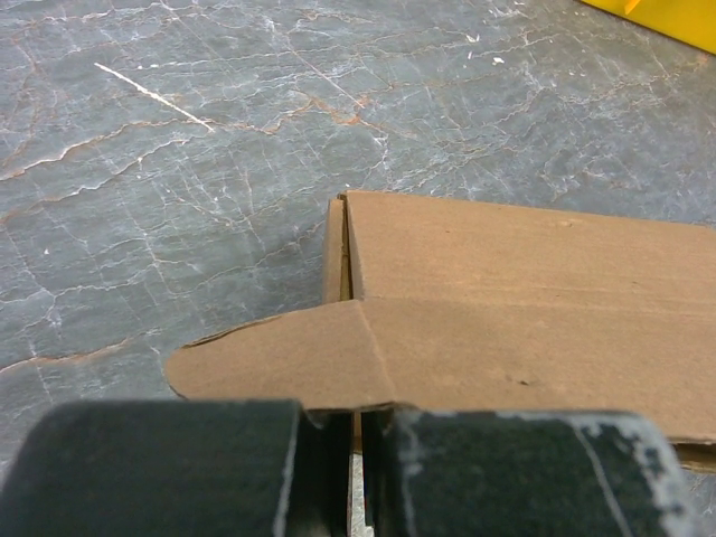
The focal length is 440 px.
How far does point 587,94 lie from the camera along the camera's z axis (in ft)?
1.080

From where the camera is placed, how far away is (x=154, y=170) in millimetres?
212

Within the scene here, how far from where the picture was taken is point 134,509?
2.9 centimetres

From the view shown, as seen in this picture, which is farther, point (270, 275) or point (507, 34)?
point (507, 34)

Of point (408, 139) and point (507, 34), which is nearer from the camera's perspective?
point (408, 139)

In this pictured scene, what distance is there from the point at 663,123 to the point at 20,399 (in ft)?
1.440

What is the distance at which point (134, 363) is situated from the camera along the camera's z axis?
0.178 meters

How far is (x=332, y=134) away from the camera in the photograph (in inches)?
9.81

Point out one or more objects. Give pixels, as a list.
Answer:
- paper box (502, 302)

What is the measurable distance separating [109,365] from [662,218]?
1.117ft

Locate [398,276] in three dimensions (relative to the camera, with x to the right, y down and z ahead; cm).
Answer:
(0.8, 0.2, 10.8)

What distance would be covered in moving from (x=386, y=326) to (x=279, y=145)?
179 millimetres

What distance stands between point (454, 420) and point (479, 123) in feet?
0.924

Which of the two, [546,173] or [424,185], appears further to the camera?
[546,173]

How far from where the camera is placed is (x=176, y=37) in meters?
0.245

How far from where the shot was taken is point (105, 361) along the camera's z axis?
0.176m

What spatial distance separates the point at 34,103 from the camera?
0.208 metres

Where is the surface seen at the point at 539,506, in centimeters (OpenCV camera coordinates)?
(1.2, 1.6, 2.9)
